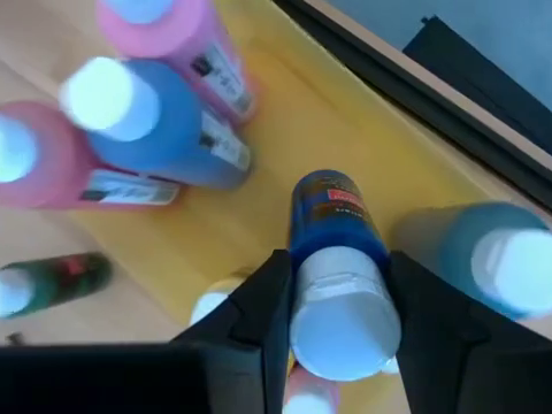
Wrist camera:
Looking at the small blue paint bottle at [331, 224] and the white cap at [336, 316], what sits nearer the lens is the white cap.
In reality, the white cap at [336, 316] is 23 millimetres wide.
